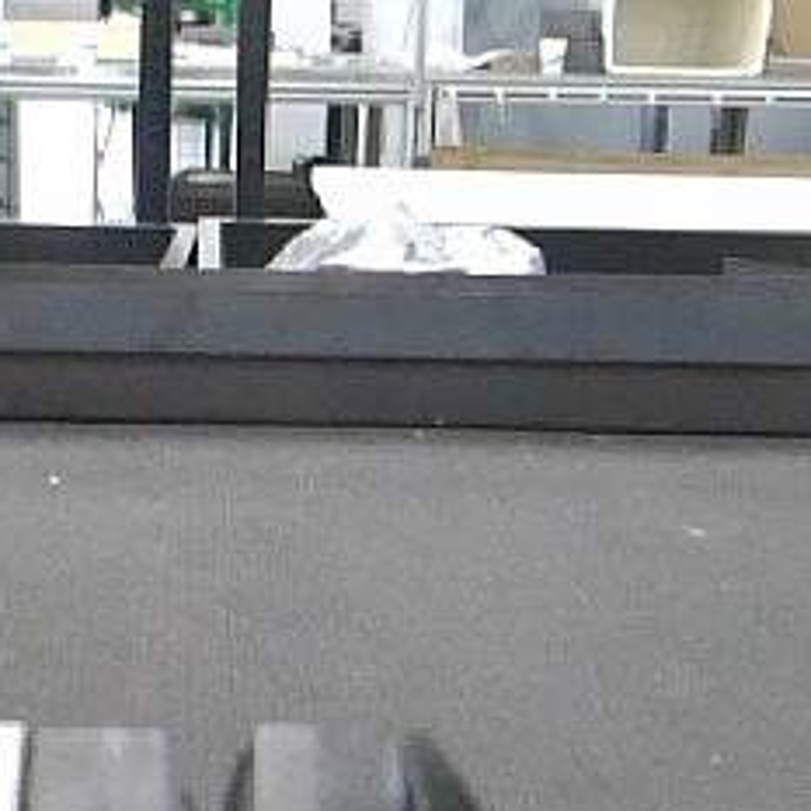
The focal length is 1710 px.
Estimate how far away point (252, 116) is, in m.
1.924
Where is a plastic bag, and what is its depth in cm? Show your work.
Pixel: (391, 241)
Endpoints: (294, 239), (531, 245)
Size in the image = √((531 - 294)² + (245 - 239)²) = 237 px
Real size ≈ 24.2 cm
Depth = focal length · real size / size in the image = 1710 · 24.2 / 237 = 174.6 cm
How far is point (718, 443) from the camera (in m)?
0.925
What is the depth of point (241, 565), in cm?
72.6
